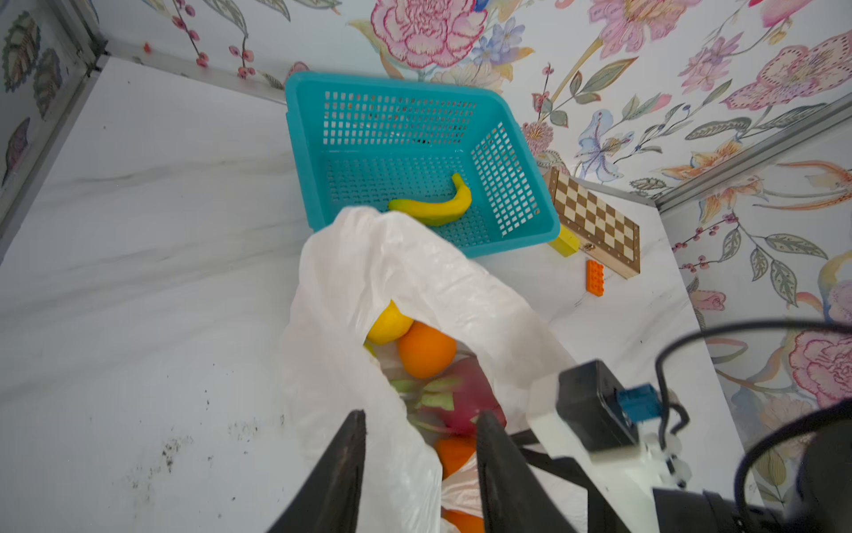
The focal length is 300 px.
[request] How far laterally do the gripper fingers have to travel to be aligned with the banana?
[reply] Right: 2.3 centimeters
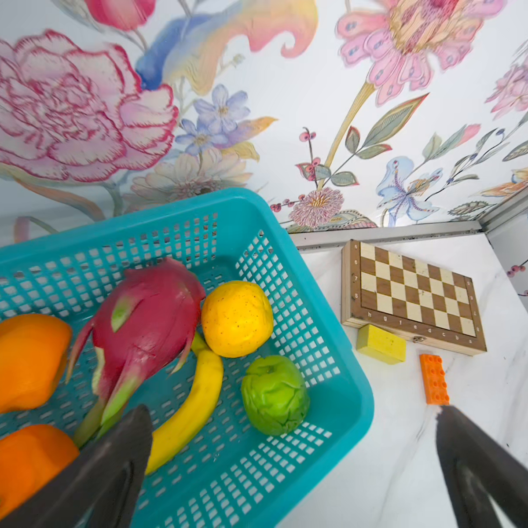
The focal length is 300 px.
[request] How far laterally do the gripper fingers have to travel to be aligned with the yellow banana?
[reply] Left: 10.5 centimeters
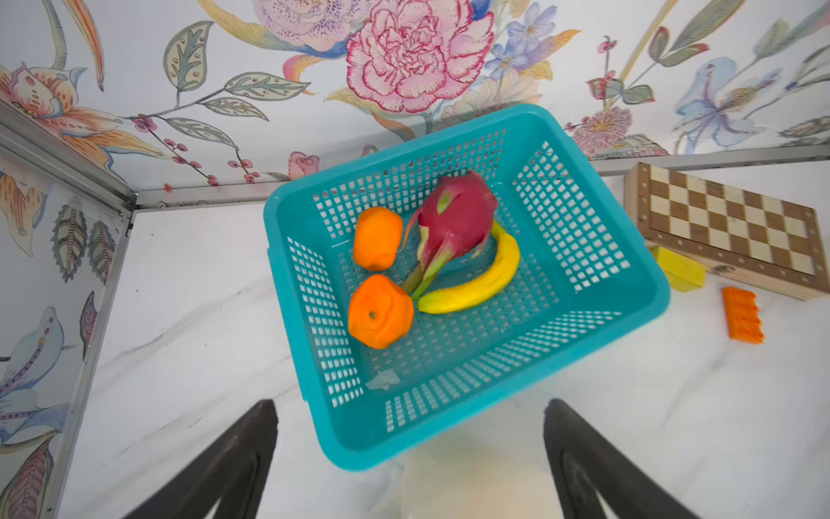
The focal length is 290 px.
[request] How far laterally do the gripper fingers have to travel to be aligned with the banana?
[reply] Right: 6.2 centimeters
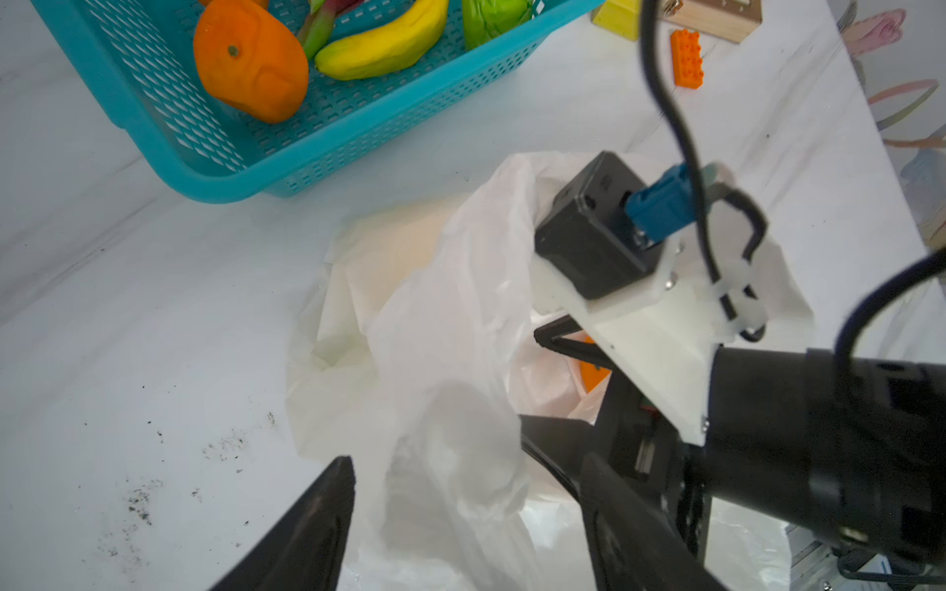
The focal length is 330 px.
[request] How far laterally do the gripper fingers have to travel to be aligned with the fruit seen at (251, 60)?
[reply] Left: 15.2 centimeters
